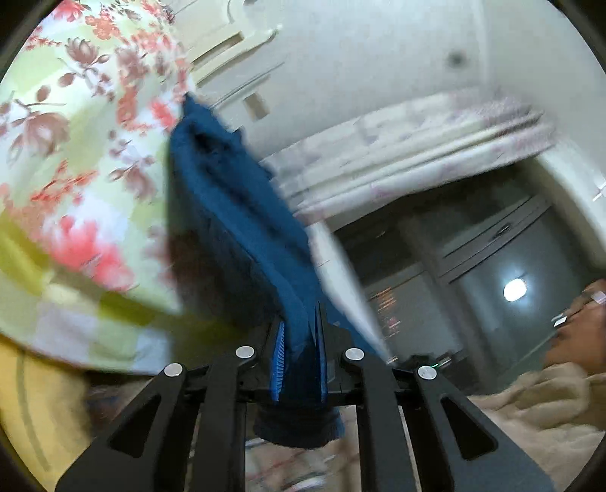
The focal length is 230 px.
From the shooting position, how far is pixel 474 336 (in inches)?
41.91

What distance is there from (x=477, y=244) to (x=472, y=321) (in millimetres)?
459

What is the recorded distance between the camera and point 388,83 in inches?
47.67

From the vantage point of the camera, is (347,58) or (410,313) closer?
(347,58)

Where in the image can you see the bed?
(76, 159)

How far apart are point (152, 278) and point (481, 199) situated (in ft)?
6.295

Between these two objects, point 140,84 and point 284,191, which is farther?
point 284,191

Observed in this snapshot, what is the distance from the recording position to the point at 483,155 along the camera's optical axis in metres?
0.942

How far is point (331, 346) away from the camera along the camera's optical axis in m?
0.085

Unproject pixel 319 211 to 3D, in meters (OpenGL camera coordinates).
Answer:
(0.062, 0.167, -1.010)

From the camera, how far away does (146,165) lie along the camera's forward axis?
0.205 m

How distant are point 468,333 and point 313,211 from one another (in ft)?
3.810

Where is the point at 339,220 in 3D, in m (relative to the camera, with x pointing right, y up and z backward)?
(0.211, 0.180, -1.407)

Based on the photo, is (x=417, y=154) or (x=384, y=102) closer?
(x=417, y=154)

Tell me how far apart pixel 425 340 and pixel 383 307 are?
370 millimetres

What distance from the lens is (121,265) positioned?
136 mm

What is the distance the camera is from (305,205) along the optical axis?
39.63 inches

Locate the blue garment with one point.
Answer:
[235, 211]

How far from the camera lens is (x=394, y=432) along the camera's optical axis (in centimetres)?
4.3
